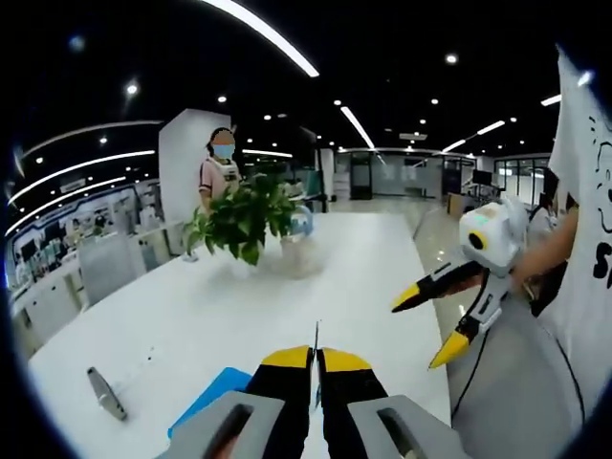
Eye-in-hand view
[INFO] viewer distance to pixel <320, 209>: 2.2 metres
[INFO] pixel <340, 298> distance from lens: 0.5 metres
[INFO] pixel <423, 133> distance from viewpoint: 4.1 metres
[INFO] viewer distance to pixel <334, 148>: 5.5 metres
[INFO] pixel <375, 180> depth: 5.7 metres
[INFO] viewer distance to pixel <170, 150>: 2.5 metres
